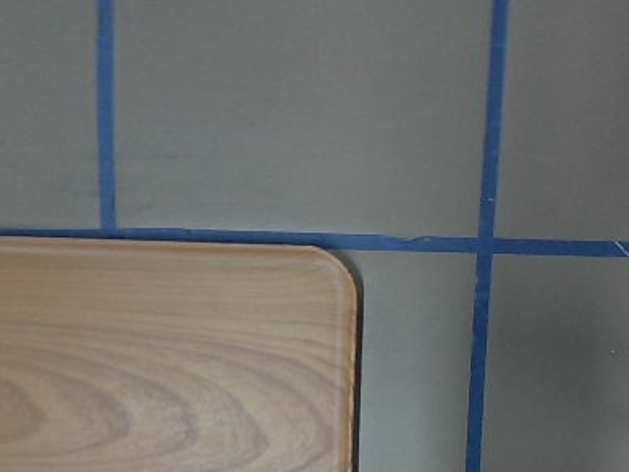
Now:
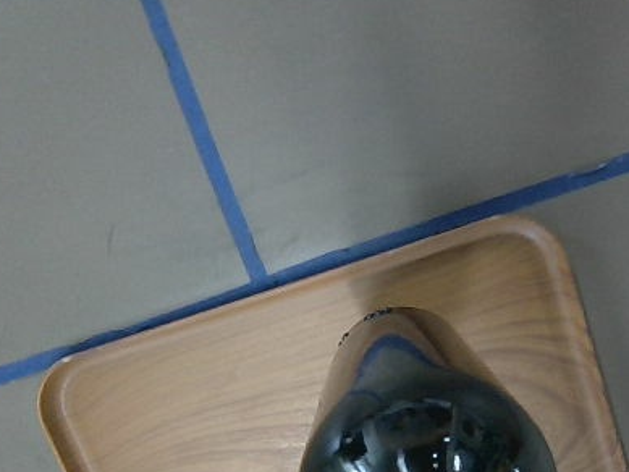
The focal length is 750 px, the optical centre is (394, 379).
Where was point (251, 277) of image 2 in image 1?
[102, 224]
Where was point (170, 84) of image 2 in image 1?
[90, 49]
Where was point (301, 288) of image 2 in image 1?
[139, 249]
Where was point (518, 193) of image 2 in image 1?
[338, 236]
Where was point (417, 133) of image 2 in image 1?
[274, 160]
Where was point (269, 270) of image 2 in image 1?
[118, 224]
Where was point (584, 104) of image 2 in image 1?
[410, 187]
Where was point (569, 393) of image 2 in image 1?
[330, 414]
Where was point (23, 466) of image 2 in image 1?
out of view
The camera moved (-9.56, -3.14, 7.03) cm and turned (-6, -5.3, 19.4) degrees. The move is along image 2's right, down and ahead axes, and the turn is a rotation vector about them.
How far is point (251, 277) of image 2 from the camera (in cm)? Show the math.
In image 1: (102, 224)
Lens distortion: small
Corrected for the turn = (102, 224) rotated by (6, 5.3, -19.4) degrees = (126, 242)
Disparity in x = 126 - 251 = -125 px
Pixels from centre = 126 - 394 = -268 px
Depth = (focal length * move right - pixels from centre * move ahead) / disparity = (750 * (-9.56) - (-268) * 7.03) / (-125) = (-7170 - (-1884.04)) / (-125) = -5285.96 / (-125) = 42.3 cm
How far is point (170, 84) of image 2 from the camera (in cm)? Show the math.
In image 1: (90, 49)
Lens distortion: small
Corrected for the turn = (90, 49) rotated by (6, 5.3, -19.4) degrees = (51, 79)
Disparity in x = 51 - 170 = -119 px
Pixels from centre = 51 - 394 = -343 px
Depth = (focal length * move right - pixels from centre * move ahead) / disparity = (750 * (-9.56) - (-343) * 7.03) / (-119) = (-7170 - (-2411.29)) / (-119) = -4758.71 / (-119) = 40.0 cm
